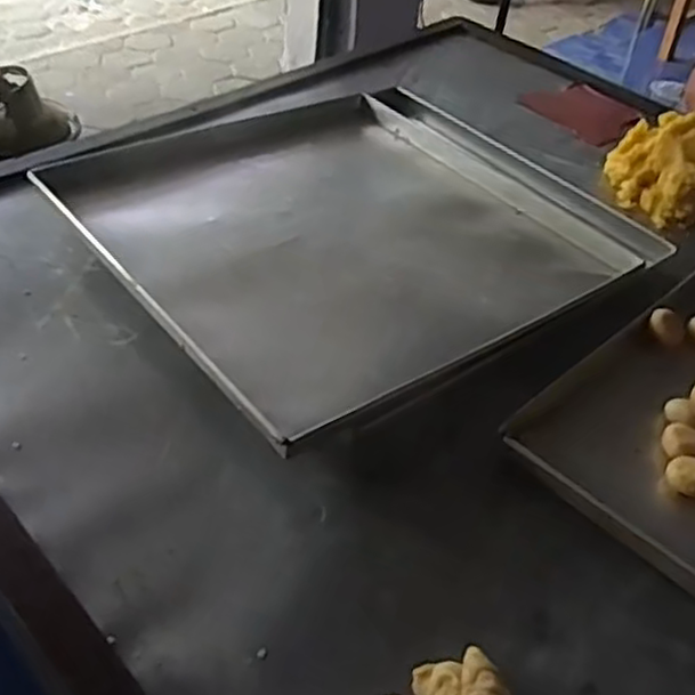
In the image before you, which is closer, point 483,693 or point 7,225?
point 483,693

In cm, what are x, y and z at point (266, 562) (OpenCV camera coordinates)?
(-6.5, 17.1, 62.7)

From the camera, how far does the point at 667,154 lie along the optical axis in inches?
41.04

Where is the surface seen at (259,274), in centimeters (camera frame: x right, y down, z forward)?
(-9.6, -8.0, 86.4)

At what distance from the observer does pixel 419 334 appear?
2.612ft

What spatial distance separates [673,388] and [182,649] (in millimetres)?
522

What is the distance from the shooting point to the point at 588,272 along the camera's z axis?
0.901 meters

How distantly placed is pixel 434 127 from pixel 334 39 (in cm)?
114.8

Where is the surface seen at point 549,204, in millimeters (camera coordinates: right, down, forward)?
(257, -182, 1019)

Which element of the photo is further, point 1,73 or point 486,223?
point 1,73

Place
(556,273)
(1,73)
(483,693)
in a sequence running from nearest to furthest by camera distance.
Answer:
(483,693) < (556,273) < (1,73)

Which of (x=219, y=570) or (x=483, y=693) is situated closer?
(x=483, y=693)

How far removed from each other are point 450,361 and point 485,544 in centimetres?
18.4

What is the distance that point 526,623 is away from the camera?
0.606 metres

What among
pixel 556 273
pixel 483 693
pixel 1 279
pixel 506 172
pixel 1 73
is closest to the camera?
pixel 483 693

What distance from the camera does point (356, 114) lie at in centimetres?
113.7

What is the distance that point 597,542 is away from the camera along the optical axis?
666 millimetres

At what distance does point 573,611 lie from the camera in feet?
2.018

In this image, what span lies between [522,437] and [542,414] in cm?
3.4

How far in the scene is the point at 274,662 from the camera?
22.55 inches

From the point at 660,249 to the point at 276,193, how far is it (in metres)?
0.467

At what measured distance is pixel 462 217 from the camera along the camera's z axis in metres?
0.986

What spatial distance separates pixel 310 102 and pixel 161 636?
80.9 centimetres
